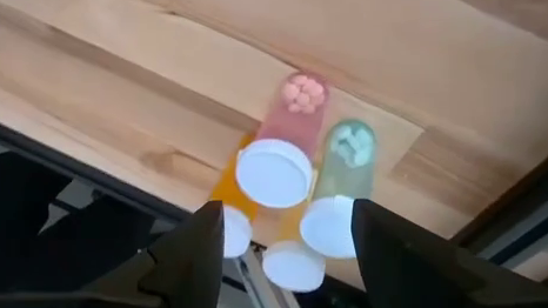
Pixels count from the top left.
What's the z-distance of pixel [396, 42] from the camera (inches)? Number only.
6.2
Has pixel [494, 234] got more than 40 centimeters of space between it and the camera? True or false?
False.
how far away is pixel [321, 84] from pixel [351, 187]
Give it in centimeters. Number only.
5.1
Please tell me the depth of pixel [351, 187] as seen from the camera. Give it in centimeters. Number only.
15.3
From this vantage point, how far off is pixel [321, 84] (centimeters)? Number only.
17.5
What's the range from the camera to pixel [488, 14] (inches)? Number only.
5.6
